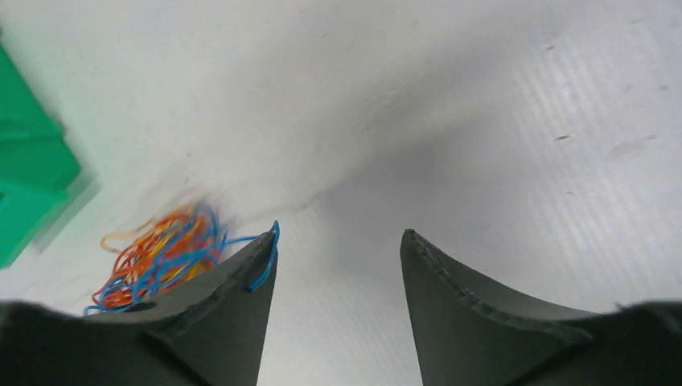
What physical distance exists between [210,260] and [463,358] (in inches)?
7.46

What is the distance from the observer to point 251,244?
12.7cm

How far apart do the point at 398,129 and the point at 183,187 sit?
0.152 m

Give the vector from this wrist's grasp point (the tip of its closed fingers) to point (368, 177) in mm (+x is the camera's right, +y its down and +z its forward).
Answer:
(18, -26, 37)

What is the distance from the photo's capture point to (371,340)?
208mm

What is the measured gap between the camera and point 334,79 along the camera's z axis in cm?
18.2

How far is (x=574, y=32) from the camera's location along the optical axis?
141 millimetres

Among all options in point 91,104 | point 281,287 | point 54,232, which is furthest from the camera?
point 54,232

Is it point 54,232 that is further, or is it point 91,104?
point 54,232

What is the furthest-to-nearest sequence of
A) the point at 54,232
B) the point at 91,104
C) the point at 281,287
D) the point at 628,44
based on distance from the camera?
the point at 54,232 > the point at 91,104 > the point at 281,287 > the point at 628,44

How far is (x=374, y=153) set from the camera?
183 millimetres

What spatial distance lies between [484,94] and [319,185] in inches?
3.82

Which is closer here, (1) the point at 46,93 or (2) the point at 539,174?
(2) the point at 539,174

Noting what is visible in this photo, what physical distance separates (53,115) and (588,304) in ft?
1.213

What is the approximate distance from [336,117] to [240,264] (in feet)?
0.352

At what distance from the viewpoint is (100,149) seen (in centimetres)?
25.6

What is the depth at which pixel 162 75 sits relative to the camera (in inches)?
8.75

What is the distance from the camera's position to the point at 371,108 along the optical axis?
0.178m

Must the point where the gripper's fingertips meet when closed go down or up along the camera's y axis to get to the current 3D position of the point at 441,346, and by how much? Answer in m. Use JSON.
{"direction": "down", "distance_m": 0.024}

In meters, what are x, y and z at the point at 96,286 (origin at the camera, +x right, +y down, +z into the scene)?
(-0.207, 0.081, 0.294)

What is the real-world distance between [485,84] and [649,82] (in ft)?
0.200

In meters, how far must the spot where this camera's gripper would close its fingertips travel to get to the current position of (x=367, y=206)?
0.046

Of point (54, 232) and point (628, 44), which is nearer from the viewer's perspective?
point (628, 44)

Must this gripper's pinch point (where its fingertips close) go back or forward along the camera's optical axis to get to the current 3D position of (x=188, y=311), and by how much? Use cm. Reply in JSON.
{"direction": "back", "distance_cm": 8.2}

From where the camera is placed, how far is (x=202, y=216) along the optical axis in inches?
9.26

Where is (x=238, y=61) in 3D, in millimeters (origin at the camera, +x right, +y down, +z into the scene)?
(-58, -76, 200)

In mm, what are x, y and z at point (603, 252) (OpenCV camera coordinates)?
(120, 28, 154)
